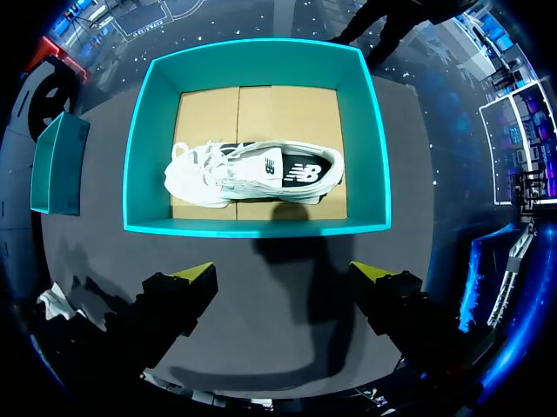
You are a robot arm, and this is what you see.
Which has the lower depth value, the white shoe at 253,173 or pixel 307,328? The nearer one is the white shoe at 253,173.
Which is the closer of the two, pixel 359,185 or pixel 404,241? The nearer one is pixel 359,185.
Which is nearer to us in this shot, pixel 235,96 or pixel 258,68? Pixel 258,68, I think.
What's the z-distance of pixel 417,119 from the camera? Pixel 417,119 sits about 37 centimetres away.
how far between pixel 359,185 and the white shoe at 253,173 They're about 18 centimetres apart.
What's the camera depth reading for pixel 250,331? It's roughly 33 centimetres from the lens.
